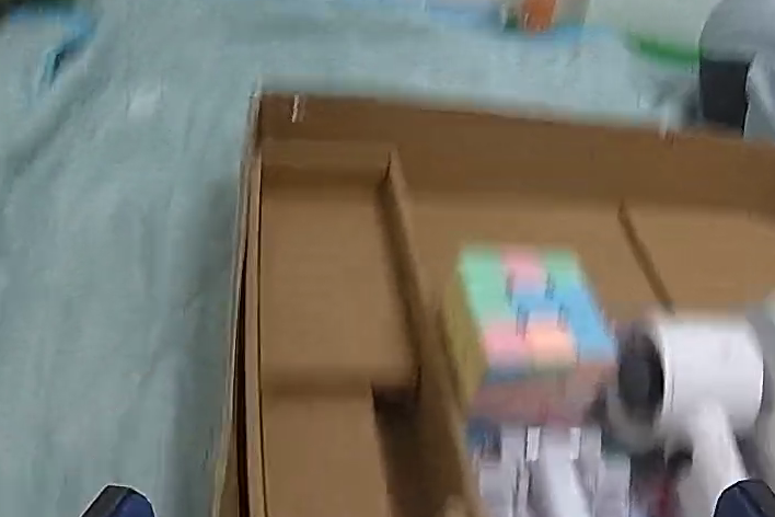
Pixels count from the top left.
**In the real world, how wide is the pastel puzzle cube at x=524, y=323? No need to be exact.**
0.07 m.

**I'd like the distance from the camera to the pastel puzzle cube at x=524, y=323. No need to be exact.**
0.26 m.

